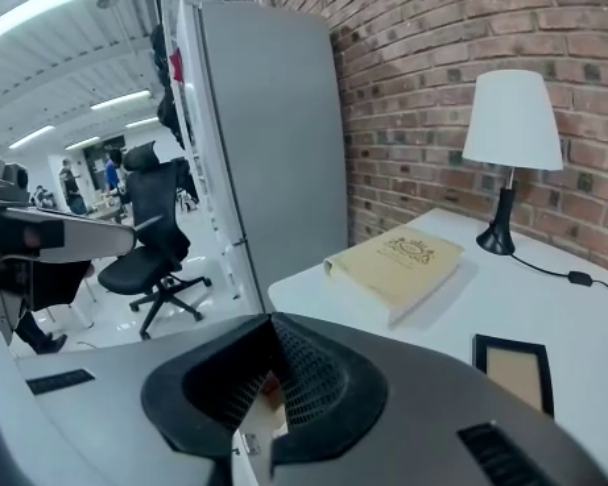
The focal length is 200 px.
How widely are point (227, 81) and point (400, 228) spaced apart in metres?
0.623

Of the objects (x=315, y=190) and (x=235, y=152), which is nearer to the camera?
(x=235, y=152)

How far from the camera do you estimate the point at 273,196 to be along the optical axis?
66.6 centimetres

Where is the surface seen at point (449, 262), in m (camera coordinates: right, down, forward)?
(0.243, 0.039, 0.306)

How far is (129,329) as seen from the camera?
1.066 m

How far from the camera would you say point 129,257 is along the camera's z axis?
3.291 feet

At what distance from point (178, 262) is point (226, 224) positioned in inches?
25.87

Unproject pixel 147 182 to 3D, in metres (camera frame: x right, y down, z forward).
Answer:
(-1.028, -0.374, 1.027)

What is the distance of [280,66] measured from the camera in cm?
49.9

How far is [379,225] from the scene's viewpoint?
0.861 metres

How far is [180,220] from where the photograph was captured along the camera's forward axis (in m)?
2.778

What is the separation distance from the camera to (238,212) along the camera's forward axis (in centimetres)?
62.8

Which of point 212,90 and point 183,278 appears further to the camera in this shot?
point 183,278

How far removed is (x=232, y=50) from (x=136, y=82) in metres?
3.780

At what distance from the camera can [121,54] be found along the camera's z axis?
3.917ft

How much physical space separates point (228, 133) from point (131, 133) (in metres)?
3.978

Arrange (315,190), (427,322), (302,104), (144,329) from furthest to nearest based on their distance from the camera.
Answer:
(144,329)
(315,190)
(302,104)
(427,322)

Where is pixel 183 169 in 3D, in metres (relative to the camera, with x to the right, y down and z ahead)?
(-0.701, -0.421, 0.982)

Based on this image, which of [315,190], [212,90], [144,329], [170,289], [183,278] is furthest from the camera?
[183,278]

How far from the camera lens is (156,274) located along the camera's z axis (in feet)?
3.027

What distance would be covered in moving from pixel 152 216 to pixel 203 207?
41.6 centimetres

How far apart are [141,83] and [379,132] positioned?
419.2 cm

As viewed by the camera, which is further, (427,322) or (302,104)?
(302,104)
